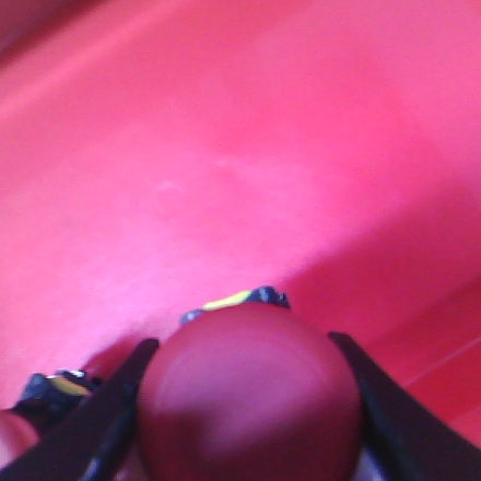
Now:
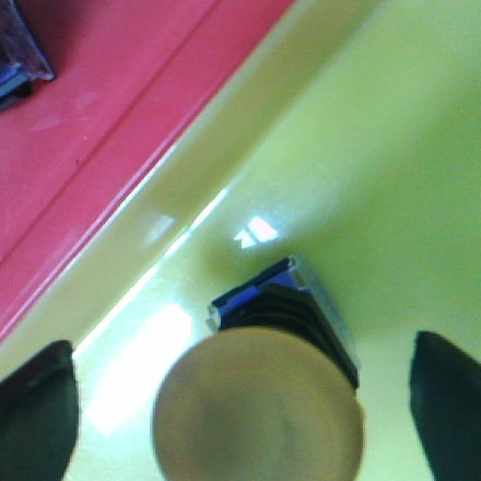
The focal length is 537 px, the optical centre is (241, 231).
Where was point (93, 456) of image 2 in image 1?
out of view
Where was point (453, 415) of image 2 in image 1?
on the gripper
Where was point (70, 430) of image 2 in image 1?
on the gripper
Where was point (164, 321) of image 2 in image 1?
out of view
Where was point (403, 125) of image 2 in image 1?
out of view
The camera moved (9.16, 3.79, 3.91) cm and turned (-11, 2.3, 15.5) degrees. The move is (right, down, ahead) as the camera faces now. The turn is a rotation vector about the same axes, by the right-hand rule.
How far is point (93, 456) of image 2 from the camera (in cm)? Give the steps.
In image 1: out of view, so can't triangulate
Depth ≈ 18.3 cm
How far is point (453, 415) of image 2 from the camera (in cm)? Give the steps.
In image 1: it moves with the camera, so can't triangulate
Depth ≈ 9.7 cm
